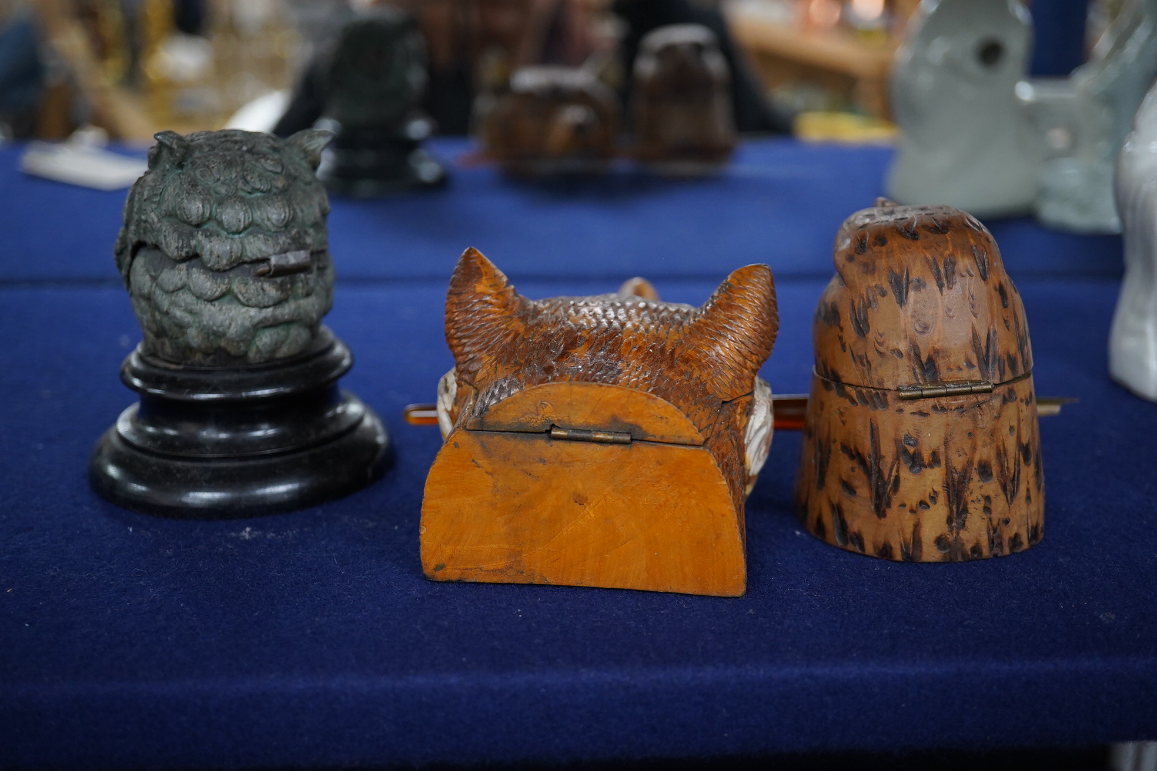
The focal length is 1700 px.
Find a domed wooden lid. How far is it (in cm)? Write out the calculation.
Location: (919, 303)
Endpoints: (829, 284), (1027, 328)
Apparent size = sqrt((1027 - 829)^2 + (328 - 284)^2) = 203 px
Actual size: about 7.0 cm
Depth = focal length * actual size / apparent size = 1700 * 7.0 / 203 = 58.6 cm
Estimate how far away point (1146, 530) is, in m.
0.624
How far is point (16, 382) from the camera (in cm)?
75.2
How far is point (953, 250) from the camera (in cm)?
58.0
